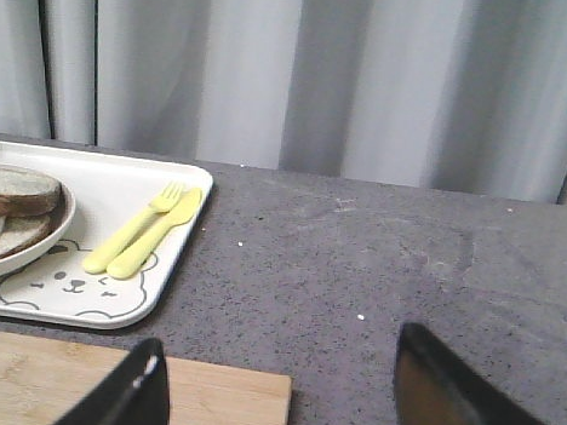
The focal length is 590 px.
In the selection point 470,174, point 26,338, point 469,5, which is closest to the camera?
point 26,338

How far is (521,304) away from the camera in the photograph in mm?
506

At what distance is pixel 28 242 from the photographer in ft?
1.588

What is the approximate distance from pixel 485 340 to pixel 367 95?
329 mm

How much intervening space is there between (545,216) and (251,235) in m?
0.324

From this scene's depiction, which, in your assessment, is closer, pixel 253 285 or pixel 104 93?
pixel 253 285

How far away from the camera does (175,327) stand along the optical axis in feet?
1.465

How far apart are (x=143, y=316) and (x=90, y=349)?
0.055m

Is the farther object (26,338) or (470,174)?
(470,174)

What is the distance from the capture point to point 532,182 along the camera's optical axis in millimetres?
690

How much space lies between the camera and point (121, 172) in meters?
0.653

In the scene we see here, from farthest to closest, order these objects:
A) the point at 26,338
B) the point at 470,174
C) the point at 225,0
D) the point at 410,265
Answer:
the point at 470,174 → the point at 225,0 → the point at 410,265 → the point at 26,338

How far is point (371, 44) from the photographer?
0.657 m

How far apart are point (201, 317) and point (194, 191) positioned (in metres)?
0.193

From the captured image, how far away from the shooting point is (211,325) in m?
0.453

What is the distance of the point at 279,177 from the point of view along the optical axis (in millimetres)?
684

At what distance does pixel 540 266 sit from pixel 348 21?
324 millimetres

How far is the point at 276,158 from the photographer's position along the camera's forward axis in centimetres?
74.3

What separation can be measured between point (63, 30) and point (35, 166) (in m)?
0.159

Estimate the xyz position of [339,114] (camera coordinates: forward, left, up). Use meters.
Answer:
(0.703, -0.067, 0.116)

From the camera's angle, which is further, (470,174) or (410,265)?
(470,174)

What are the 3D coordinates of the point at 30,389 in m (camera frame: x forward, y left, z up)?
(0.361, 0.153, -0.107)

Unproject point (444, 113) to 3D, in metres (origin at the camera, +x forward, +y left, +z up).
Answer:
(0.672, -0.181, 0.112)
